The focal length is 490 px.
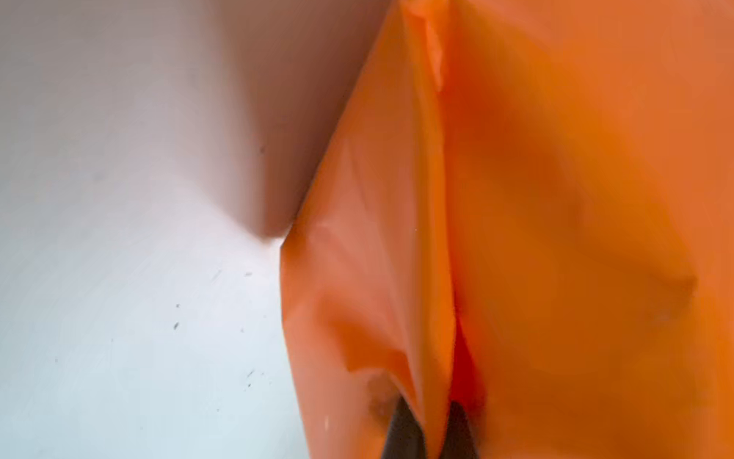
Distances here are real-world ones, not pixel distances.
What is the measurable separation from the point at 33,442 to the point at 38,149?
0.084 m

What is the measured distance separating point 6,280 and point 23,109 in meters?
0.037

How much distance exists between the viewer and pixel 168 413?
0.200 metres

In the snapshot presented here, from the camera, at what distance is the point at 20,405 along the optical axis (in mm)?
135

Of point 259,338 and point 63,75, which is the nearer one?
point 63,75

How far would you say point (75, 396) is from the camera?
0.490 feet

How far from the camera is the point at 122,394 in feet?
0.552

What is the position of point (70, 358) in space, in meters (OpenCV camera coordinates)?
(-0.072, 0.028, 0.138)

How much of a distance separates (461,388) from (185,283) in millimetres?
98

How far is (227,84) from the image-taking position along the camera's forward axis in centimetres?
12.2

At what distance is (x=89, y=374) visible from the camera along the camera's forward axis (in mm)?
149

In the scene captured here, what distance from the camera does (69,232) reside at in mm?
114

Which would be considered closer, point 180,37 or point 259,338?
point 180,37

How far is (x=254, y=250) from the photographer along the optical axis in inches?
7.16

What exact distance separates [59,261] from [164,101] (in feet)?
0.126

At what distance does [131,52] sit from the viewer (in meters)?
0.097

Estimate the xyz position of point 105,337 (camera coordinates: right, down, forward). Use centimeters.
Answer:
(-6.7, 2.5, 14.5)

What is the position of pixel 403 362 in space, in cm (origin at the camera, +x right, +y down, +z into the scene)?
(0.8, 2.3, 9.9)

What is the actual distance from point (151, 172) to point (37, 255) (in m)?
0.026
